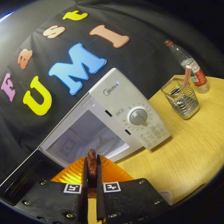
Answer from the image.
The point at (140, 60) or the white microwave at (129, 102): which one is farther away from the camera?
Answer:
the point at (140, 60)
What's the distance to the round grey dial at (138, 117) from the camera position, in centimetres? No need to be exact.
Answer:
20 cm
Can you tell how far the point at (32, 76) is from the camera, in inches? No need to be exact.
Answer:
24 in
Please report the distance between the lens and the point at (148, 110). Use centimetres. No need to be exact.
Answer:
20 cm
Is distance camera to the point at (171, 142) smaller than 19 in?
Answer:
yes
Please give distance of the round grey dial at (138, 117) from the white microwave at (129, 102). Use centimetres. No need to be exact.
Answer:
4 cm
